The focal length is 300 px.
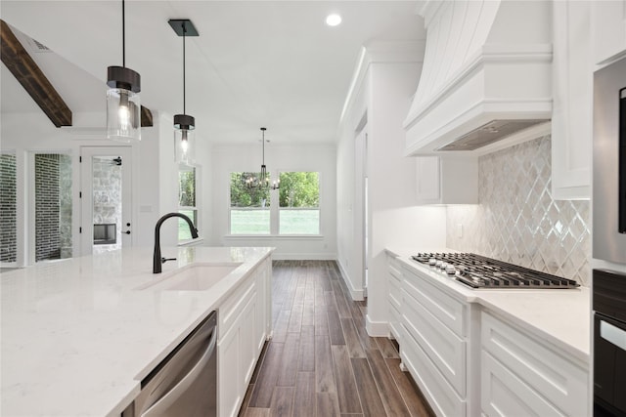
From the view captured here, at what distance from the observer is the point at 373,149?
120 inches

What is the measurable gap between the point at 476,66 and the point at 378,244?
6.27ft

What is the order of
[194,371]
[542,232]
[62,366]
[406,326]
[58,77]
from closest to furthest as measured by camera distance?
1. [62,366]
2. [194,371]
3. [542,232]
4. [406,326]
5. [58,77]

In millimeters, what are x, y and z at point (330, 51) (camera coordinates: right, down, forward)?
(174, -1604, 3053)

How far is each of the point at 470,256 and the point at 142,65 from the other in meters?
3.90

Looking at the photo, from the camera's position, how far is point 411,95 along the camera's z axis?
10.0ft

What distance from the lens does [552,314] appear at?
1109 mm

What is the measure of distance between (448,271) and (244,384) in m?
1.43

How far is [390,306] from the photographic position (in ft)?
9.46

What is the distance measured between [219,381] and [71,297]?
0.72 m

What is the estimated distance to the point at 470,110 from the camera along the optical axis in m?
1.46

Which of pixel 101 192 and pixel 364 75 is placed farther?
pixel 101 192

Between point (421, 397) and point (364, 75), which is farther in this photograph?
point (364, 75)

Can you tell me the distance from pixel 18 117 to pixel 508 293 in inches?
279

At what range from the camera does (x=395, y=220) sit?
3.03m

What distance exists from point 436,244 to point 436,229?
0.51 ft

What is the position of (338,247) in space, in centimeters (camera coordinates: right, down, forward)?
(58, 88, 672)

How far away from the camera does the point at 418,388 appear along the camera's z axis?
2.14 meters

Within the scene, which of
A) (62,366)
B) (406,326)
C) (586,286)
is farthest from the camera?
(406,326)

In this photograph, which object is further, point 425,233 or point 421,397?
point 425,233

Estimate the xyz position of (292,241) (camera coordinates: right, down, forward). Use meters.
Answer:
(-0.50, 0.82, 7.41)

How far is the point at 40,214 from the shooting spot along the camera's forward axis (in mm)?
5098

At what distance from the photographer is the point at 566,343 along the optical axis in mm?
881
